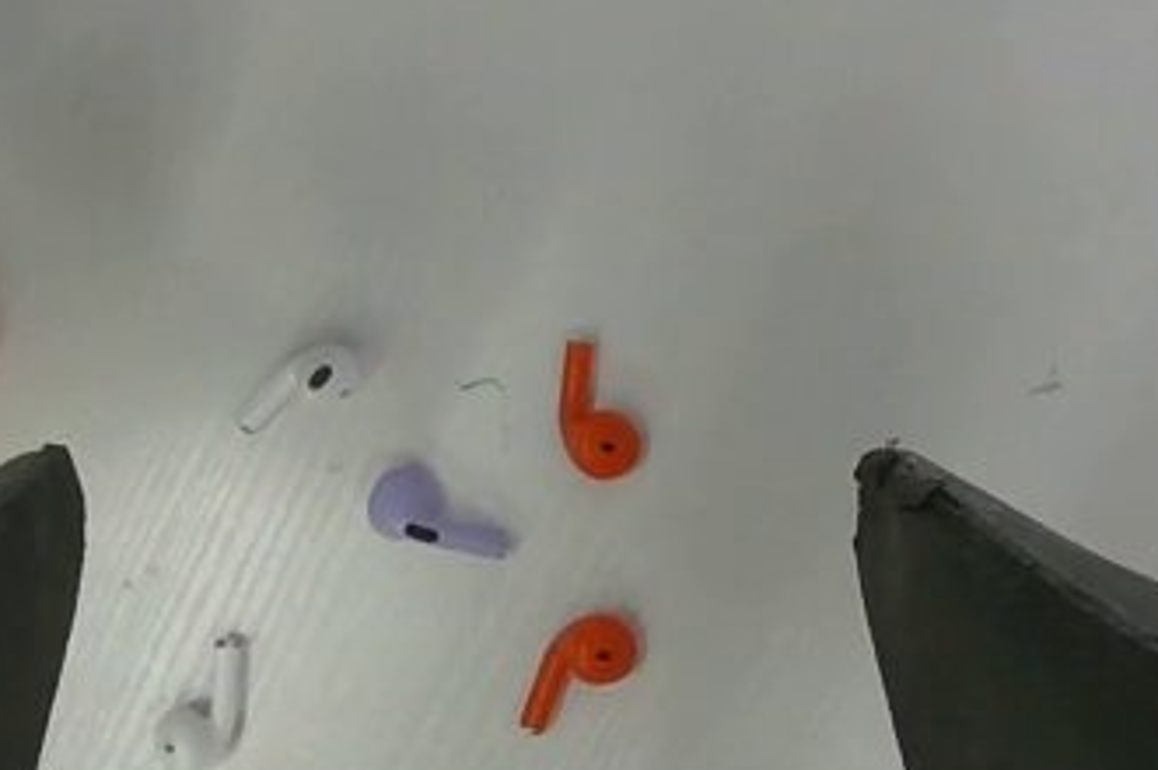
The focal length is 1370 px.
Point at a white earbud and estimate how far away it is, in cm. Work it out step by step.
Pixel: (197, 736)
Edge pixels: (172, 769), (246, 663)
Span in pixels = √((246 - 172)² + (769 - 663)²) = 129 px
Actual span ≈ 3.0 cm
Depth = focal length · actual span / span in pixels = 1370 · 3.0 / 129 = 31.9 cm
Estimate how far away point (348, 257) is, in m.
0.323
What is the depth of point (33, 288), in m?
0.335
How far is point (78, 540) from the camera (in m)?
0.149
